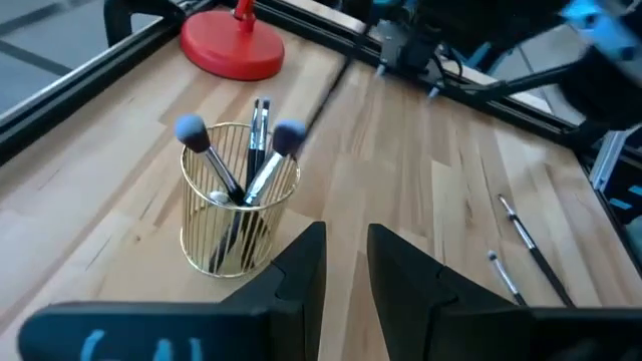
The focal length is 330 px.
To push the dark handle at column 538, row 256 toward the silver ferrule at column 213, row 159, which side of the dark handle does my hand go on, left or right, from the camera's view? right
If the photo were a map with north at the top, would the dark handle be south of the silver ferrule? yes
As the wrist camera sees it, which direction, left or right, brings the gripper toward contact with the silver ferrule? left
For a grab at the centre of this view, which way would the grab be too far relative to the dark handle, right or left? left
